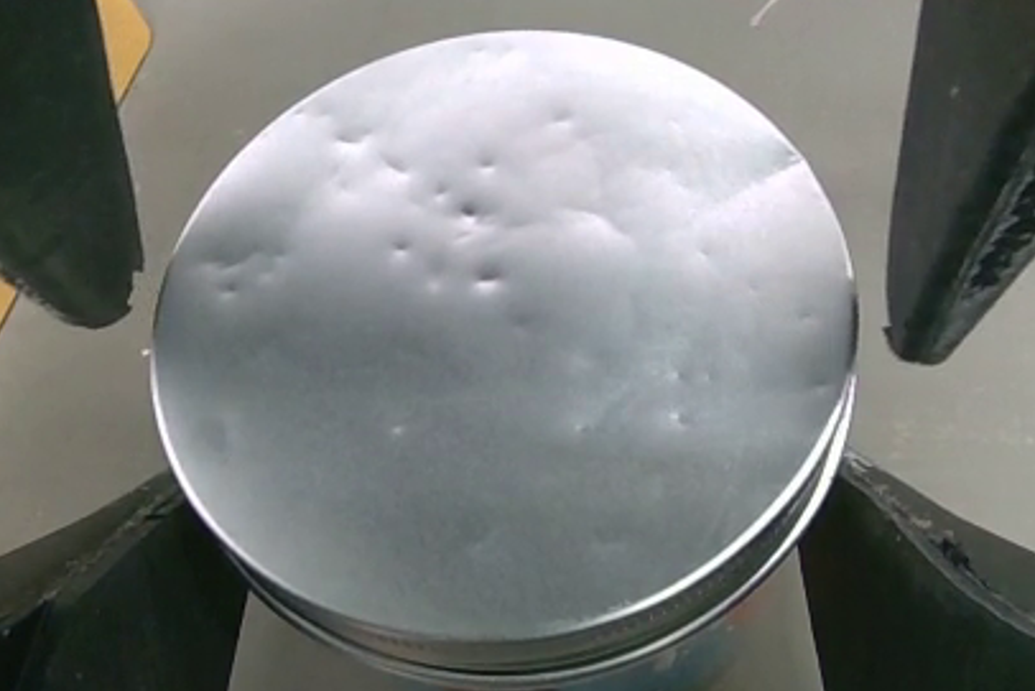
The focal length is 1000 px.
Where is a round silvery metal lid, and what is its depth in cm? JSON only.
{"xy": [508, 314], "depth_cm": 11.1}
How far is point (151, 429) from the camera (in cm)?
19.6
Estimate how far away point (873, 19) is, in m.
0.21
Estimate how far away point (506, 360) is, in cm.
10.8
